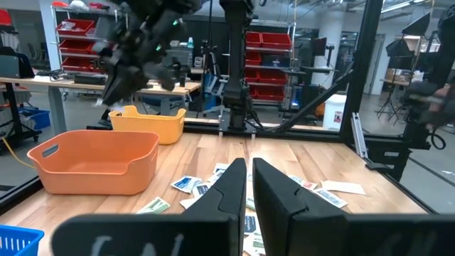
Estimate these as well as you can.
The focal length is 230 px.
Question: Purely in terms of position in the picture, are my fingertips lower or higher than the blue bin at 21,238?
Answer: Higher.

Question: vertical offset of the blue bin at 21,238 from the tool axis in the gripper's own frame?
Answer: Down 0.144 meters.

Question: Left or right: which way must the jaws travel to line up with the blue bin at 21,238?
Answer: Left.

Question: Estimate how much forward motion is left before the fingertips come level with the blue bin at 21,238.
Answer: Roughly 0.100 meters.

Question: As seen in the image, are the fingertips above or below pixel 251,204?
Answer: Above.

